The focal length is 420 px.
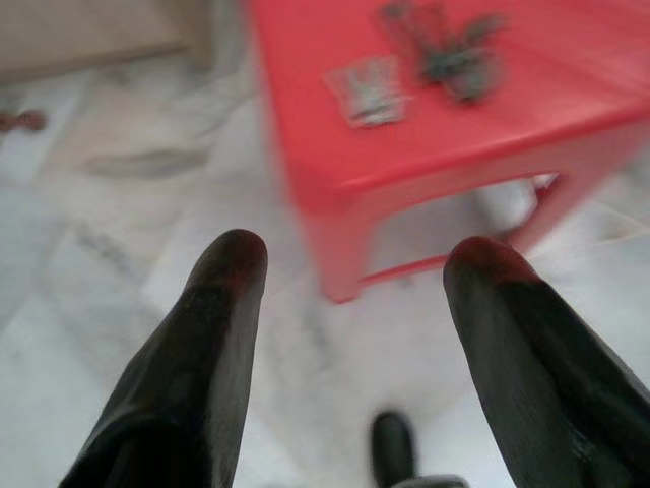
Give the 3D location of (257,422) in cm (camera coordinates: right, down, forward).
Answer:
(-11.4, 28.8, 66.5)

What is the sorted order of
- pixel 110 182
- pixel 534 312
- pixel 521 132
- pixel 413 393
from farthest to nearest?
pixel 110 182 → pixel 413 393 → pixel 521 132 → pixel 534 312

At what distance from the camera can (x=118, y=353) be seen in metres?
0.730

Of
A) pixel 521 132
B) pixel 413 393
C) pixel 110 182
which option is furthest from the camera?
pixel 110 182

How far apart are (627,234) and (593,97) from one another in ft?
1.730

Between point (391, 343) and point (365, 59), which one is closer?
point (365, 59)

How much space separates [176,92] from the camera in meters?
0.826

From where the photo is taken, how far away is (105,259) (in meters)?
0.782

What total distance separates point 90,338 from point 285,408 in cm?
38.3

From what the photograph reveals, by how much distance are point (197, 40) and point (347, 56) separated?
1.995ft

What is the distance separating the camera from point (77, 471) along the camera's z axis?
51 millimetres

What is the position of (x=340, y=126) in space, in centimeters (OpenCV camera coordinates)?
(0.8, -7.4, 26.4)

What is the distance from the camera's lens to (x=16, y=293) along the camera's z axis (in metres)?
0.793

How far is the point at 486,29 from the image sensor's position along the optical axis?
26.1 centimetres

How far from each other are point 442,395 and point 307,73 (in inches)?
21.24

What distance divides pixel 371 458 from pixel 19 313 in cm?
69.7

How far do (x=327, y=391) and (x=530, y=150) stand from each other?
1.703ft

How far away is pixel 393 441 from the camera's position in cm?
61.9

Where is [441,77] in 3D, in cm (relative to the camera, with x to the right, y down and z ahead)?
(7.0, -10.3, 25.7)

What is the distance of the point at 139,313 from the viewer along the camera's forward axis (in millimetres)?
743

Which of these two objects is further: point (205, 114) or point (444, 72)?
point (205, 114)

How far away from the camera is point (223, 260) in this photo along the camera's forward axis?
87mm

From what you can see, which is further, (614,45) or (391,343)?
(391,343)
